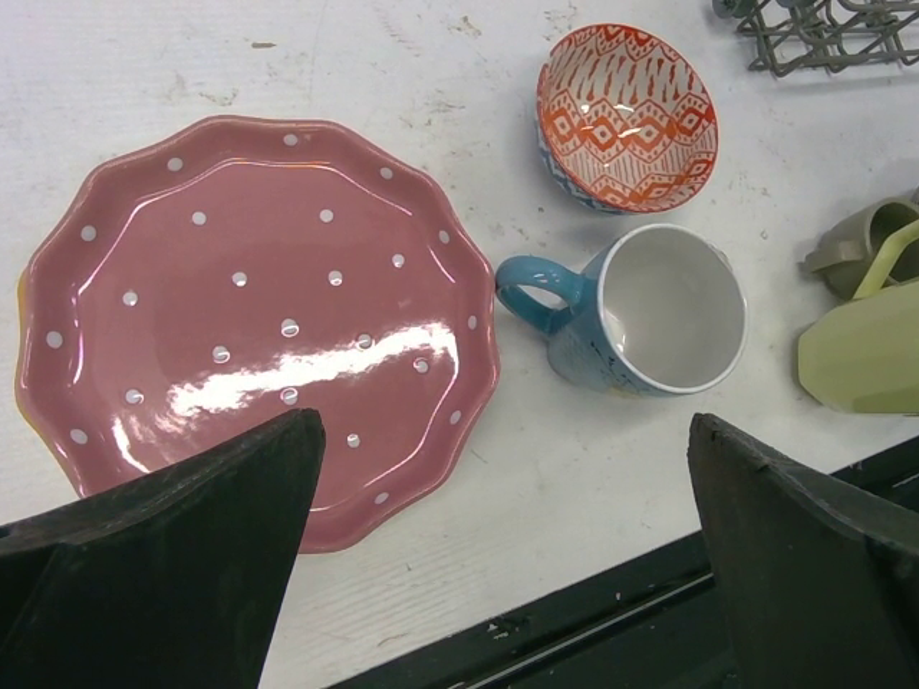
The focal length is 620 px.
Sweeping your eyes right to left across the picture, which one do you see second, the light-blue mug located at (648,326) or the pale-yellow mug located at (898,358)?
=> The light-blue mug.
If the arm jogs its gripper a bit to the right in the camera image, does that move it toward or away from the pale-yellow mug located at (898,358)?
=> Toward.
